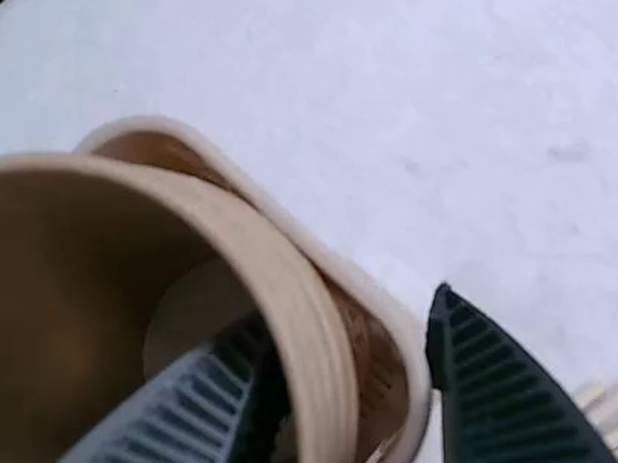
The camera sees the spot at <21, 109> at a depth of 11.0 in.
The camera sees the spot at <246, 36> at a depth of 10.4 in.
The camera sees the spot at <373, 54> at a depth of 9.9 in.
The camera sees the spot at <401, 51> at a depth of 9.9 in.
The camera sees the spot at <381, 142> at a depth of 9.7 in.
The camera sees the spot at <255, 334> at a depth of 4.6 in.
